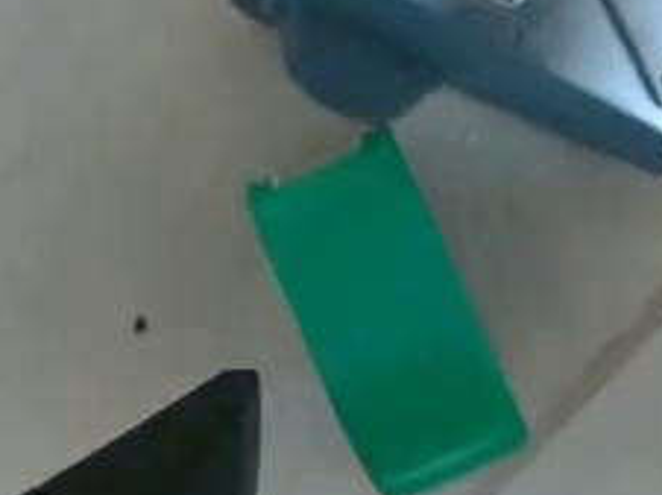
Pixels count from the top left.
### Quick one: is the small green block at pixel (367,273) under 4 cm wide? (Y/N)
Y.

### How far from the small green block at pixel (367,273) is the grey-jawed stapler remover at pixel (607,45) in centimeters? Use a full sentence.
The real-world distance between the grey-jawed stapler remover at pixel (607,45) and the small green block at pixel (367,273) is approximately 3 cm.

### Actual length of the small green block at pixel (367,273), please. Measure in centimeters. Use a full sentence.
The longest visible dimension of the small green block at pixel (367,273) is 4 cm.

### what depth is the small green block at pixel (367,273) at
Measure in centimeters. Use a full sentence.
The distance between the lens and the small green block at pixel (367,273) is 10 cm.

### What depth would a depth sensor at the camera report for the grey-jawed stapler remover in centimeters? Use a full sentence.
Relative to the camera, the grey-jawed stapler remover sits at a depth of 10 cm.

